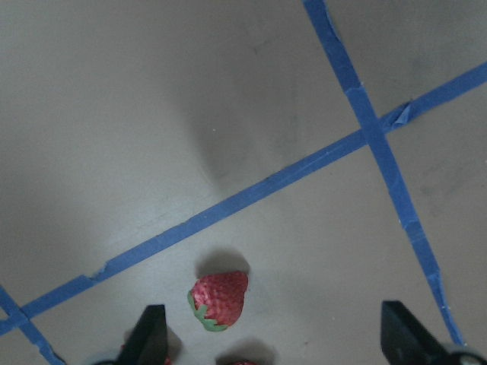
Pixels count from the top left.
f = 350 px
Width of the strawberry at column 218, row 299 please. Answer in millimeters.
30 mm
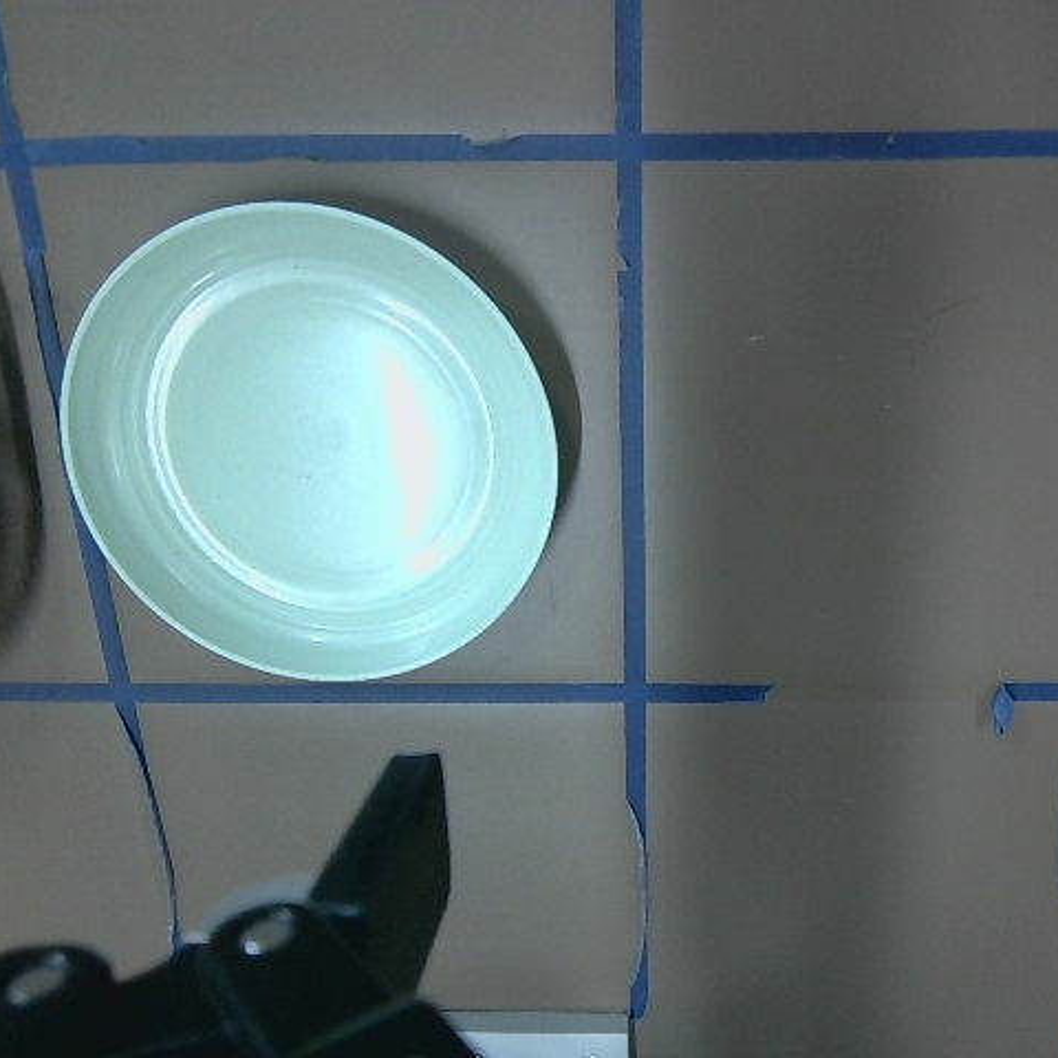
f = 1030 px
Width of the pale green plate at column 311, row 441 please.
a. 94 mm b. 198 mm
b
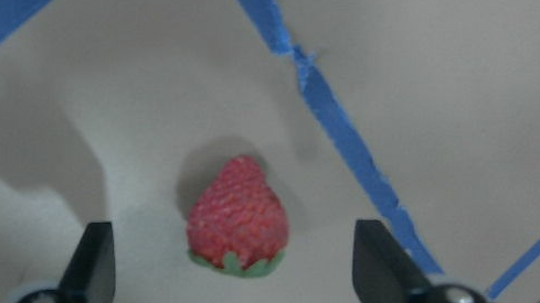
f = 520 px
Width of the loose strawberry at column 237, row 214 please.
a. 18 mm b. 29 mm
b
